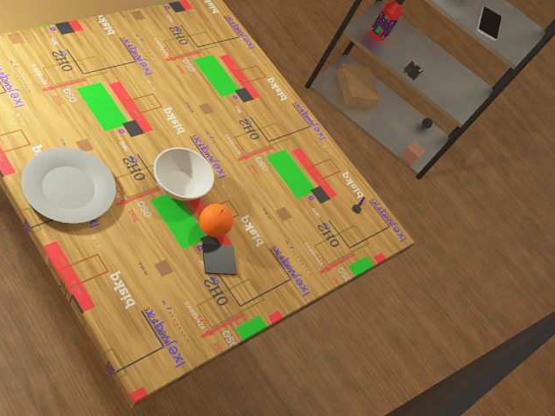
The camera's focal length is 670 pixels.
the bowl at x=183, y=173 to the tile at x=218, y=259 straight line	0.2 m
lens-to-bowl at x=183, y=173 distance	1.3 m
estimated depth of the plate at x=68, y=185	1.2 m
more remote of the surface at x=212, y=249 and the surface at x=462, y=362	the surface at x=462, y=362
